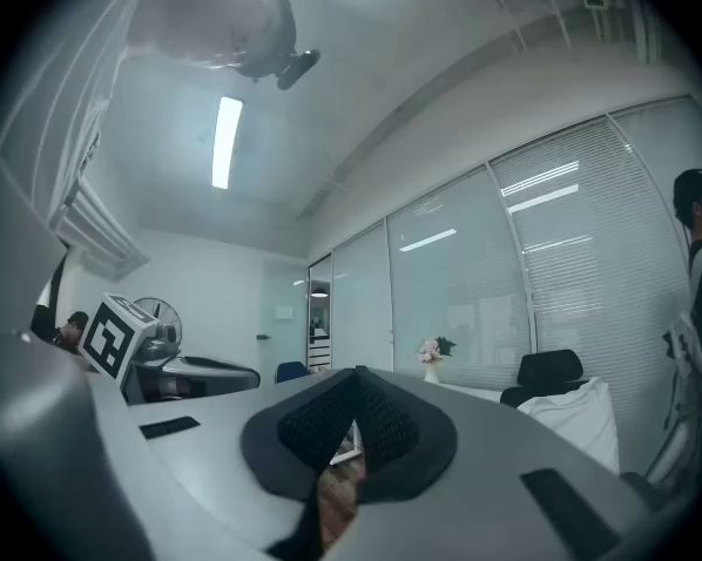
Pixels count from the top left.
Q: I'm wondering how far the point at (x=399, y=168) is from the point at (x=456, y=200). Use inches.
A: ~33.8 in.
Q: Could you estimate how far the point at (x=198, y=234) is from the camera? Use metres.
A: ~2.296 m.
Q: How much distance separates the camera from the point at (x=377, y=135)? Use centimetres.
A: ~196.2 cm.
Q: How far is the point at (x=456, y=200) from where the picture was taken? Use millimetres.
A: ~1210 mm.
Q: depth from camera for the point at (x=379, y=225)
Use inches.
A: ~74.9 in.
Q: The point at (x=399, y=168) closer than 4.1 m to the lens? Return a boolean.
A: True
